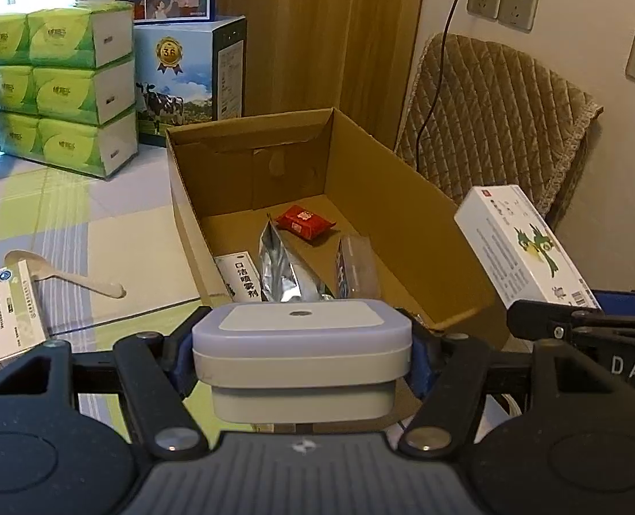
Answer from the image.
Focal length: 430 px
How much farther from the camera is the spot at pixel <265, 145> than the spot at pixel <551, 284>?
302 millimetres

Is the distance from the camera to the spot at pixel <214, 276> greater than the distance to the spot at pixel <436, 67>?
no

For this image, is the spot at pixel <4, 80> less than 200 millimetres away from the camera?
no

I'd like to know the distance between the spot at pixel <4, 80> and the spot at pixel <265, 145>.
447 millimetres

